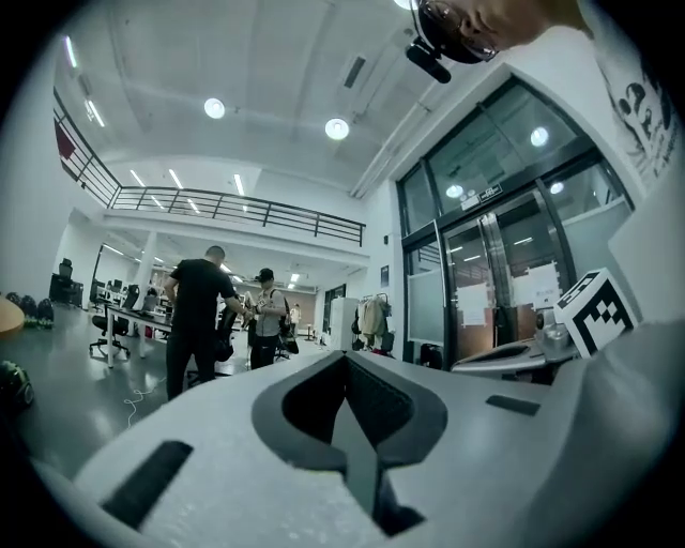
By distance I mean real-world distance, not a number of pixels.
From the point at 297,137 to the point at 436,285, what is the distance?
4888 mm

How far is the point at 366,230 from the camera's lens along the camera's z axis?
4587 mm

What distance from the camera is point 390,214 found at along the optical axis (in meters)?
3.58

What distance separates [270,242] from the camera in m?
3.42

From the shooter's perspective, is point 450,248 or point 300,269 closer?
point 450,248

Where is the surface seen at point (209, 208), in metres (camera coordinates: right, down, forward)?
(-3.379, -1.644, 3.242)

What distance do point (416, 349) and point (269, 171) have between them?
5915 mm

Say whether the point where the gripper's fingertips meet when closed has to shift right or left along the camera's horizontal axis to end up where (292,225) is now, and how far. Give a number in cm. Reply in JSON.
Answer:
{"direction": "left", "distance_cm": 127.9}

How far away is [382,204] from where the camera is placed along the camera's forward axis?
3.94 m

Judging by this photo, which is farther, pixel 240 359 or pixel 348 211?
pixel 348 211

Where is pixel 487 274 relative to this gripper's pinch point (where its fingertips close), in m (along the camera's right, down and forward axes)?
(1.921, -0.029, 1.607)

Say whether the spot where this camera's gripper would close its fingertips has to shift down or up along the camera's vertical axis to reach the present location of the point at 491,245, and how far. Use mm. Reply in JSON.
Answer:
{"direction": "up", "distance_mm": 416}

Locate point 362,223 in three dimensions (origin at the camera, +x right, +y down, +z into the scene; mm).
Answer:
(602, -1507, 4742)

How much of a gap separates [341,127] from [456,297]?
4.14m

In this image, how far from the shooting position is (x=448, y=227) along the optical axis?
238.6 cm

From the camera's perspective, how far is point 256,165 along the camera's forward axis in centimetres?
377.8

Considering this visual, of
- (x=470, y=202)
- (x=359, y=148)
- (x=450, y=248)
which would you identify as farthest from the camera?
(x=359, y=148)

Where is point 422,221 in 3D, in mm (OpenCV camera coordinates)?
(1690, -1099, 3126)

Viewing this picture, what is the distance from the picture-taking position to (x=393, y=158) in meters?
3.65

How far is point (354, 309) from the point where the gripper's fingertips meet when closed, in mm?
4318

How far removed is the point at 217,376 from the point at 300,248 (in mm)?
2894

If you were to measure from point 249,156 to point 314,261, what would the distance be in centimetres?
360.6

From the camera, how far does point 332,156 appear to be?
160.59 inches

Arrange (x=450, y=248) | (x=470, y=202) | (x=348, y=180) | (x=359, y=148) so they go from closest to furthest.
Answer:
(x=470, y=202), (x=450, y=248), (x=359, y=148), (x=348, y=180)

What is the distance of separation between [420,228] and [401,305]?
5.234 feet

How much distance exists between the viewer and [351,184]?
471.2cm

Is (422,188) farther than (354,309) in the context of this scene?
No
